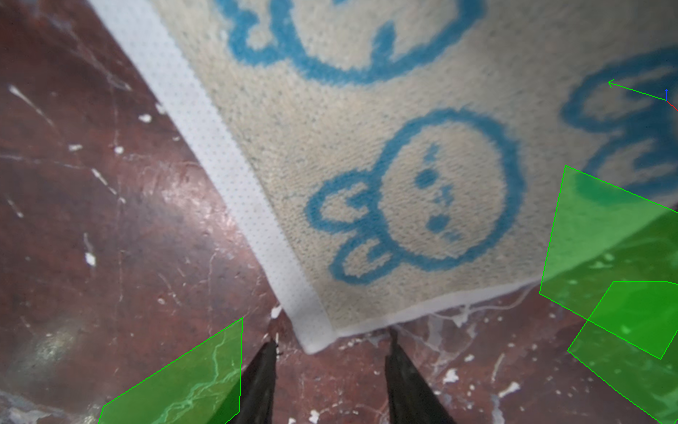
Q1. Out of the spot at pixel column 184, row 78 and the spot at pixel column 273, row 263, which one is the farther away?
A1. the spot at pixel column 273, row 263

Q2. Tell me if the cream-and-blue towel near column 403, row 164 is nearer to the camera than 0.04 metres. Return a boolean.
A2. false

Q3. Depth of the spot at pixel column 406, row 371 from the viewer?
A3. roughly 0.075 metres

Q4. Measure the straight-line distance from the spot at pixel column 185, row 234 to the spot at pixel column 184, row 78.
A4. roughly 0.049 metres

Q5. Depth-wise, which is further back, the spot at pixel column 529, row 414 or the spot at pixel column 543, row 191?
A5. the spot at pixel column 529, row 414

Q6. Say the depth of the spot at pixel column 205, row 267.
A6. roughly 0.091 metres

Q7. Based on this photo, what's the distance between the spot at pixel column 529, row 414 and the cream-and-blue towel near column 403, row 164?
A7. roughly 0.131 metres

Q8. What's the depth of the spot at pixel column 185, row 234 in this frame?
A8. roughly 0.087 metres

